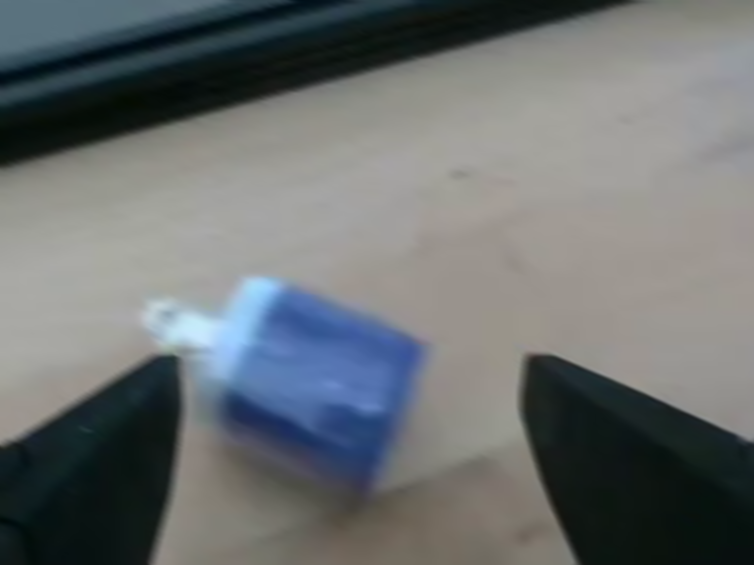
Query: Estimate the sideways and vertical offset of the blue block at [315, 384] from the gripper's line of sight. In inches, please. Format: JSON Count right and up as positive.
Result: {"right_in": -0.2, "up_in": -0.1}
